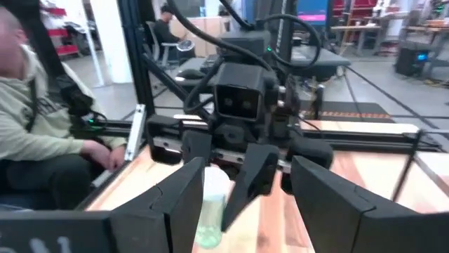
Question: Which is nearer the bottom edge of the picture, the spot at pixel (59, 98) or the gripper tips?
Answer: The gripper tips are closer to the bottom edge than the spot at pixel (59, 98).

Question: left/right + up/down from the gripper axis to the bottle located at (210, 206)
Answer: Go 0.022 meters left and 0.047 meters down.

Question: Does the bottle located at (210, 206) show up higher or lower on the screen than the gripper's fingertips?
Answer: In the 2D image, the bottle located at (210, 206) appears lower than the gripper's fingertips.

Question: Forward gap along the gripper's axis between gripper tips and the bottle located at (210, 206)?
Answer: 0.028 meters or so.

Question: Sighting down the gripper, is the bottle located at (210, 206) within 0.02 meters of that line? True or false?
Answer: False.

